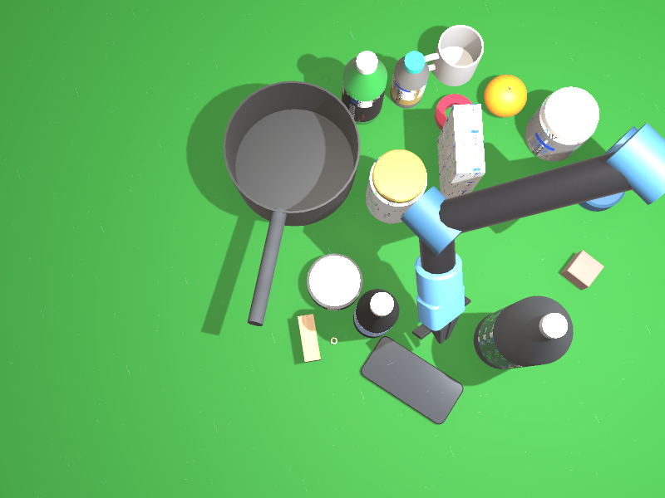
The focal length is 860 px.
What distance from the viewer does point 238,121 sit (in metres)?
1.29

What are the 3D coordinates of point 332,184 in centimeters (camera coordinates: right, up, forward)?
(-0.1, 10.2, 135.7)

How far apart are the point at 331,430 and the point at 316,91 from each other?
0.51 m

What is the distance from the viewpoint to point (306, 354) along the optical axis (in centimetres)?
128.1

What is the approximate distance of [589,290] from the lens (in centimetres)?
133.7

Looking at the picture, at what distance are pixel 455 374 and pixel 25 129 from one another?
783 mm

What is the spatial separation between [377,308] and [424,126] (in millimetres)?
401

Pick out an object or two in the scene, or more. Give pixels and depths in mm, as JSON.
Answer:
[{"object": "can", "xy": [334, 281], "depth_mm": 1301}, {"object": "jar", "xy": [395, 185], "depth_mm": 1206}]

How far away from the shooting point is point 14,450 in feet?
4.23

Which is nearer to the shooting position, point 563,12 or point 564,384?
point 564,384

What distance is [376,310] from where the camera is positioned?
109.7 cm

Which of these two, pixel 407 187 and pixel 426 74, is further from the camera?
pixel 426 74

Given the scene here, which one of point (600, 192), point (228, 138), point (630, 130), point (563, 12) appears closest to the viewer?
point (600, 192)

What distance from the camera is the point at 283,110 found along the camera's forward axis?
1.38 m

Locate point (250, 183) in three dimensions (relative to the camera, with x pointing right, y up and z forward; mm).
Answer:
(-129, 103, 1356)

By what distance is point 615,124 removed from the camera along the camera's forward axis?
4.531ft

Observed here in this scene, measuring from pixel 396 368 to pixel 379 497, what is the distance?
194 millimetres

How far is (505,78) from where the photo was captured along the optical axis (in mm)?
1333
